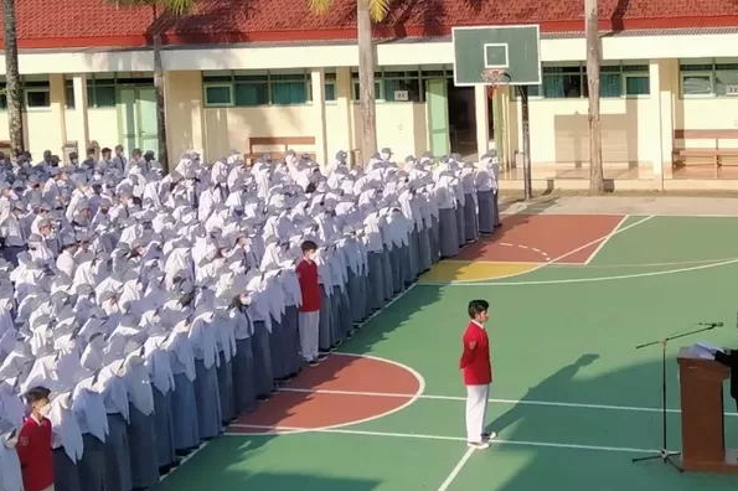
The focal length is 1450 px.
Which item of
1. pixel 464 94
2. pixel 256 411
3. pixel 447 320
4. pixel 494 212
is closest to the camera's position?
pixel 256 411

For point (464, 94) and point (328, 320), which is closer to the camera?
point (328, 320)

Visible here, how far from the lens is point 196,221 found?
2230 centimetres

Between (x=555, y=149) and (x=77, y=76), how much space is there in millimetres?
12121

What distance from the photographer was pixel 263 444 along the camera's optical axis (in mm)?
15492

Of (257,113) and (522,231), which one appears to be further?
(257,113)

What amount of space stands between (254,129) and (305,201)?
14724 millimetres

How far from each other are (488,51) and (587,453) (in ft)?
57.2

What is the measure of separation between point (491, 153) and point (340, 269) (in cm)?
934

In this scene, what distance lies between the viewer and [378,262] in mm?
21195

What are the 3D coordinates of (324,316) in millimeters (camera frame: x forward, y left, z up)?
(18919, 580, -927)

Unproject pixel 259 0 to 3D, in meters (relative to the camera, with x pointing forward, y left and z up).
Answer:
(36.56, 2.75, 6.17)

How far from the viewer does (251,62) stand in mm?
35408

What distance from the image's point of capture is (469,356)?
48.2 feet

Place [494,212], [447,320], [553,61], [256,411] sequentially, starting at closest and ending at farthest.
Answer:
[256,411]
[447,320]
[494,212]
[553,61]

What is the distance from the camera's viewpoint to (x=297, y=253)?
1886cm

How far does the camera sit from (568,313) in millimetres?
20734

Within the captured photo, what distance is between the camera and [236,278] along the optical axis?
17.5 meters

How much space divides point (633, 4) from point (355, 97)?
24.9 ft

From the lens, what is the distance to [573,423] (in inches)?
617

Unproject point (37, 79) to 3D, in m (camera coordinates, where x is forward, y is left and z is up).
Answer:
(38.99, 8.87, 4.44)

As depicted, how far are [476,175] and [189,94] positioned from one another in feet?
44.5

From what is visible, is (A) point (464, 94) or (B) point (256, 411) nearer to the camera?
(B) point (256, 411)
